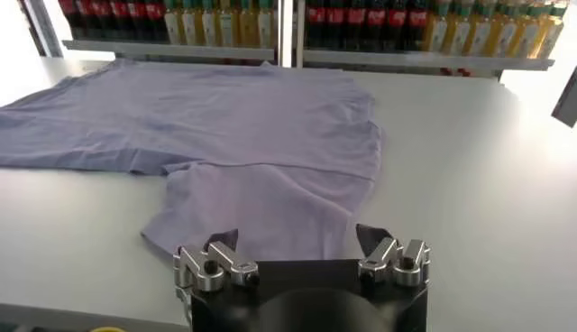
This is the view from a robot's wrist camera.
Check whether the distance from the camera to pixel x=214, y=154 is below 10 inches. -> no
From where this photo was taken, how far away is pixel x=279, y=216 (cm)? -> 27.7 centimeters
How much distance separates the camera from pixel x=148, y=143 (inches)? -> 14.9 inches
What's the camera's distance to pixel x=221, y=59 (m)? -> 1.344 meters
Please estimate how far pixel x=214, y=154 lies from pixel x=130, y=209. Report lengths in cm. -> 11.6 centimeters
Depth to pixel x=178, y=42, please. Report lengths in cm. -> 118.0 centimeters
